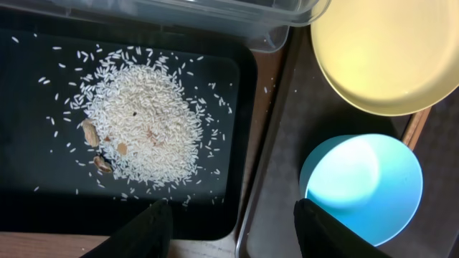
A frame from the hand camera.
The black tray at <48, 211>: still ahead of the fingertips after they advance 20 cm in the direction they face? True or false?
False.
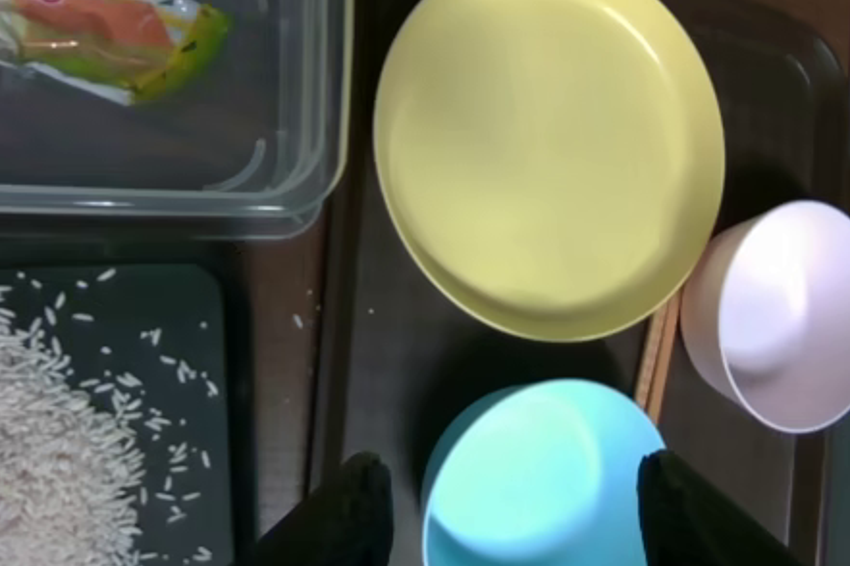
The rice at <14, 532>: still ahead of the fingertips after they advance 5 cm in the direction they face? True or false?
True.
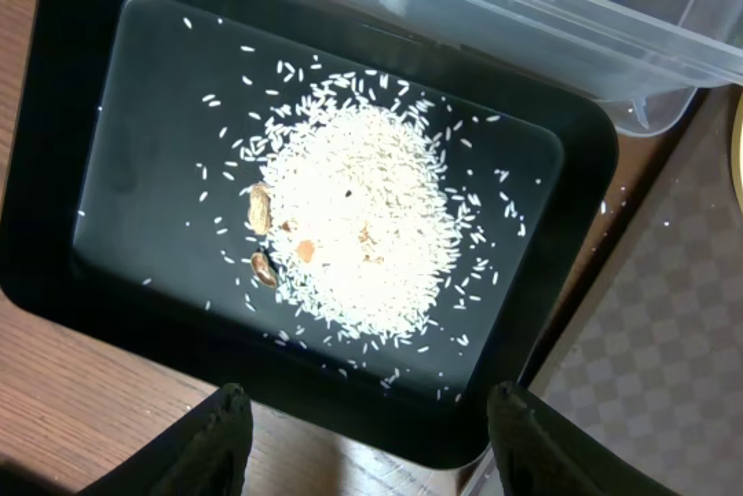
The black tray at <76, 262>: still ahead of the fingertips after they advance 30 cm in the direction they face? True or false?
False.
